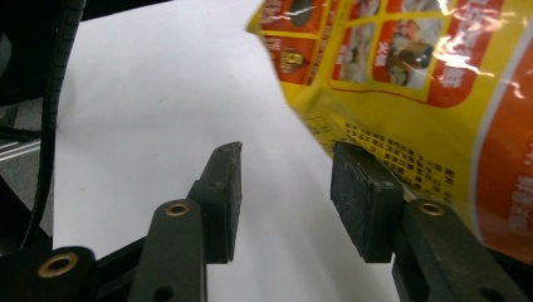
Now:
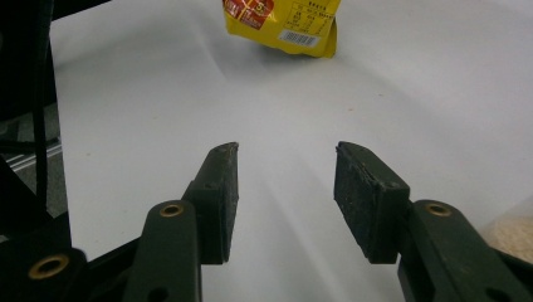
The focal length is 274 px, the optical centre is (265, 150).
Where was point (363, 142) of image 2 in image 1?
hidden
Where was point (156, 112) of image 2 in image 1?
[160, 146]
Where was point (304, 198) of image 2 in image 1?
[314, 272]
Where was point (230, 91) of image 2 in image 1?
[242, 131]
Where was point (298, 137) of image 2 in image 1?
[311, 196]
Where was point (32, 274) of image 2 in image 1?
on the gripper
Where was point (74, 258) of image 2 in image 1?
on the gripper
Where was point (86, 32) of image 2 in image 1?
[95, 43]
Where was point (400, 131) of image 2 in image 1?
hidden
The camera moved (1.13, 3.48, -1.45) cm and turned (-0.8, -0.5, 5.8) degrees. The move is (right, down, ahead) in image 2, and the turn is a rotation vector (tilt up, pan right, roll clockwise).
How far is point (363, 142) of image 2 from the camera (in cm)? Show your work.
Same point in image 1: hidden, so can't triangulate
Estimated depth: about 19.1 cm
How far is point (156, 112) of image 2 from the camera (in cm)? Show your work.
Same point in image 1: (160, 146)
Lens distortion: small
Corrected for the turn = (160, 146) rotated by (0.8, 0.5, -5.8) degrees = (163, 153)
Shift in y = 153 - 112 = 41 px
Pixels from centre = 153 - 150 = 3 px
Depth = (focal length * move down - pixels from centre * move ahead) / shift = (274 * 3.48 - 3 * (-1.45)) / 41 = (953.52 - (-4.35)) / 41 = 957.87 / 41 = 23.4 cm
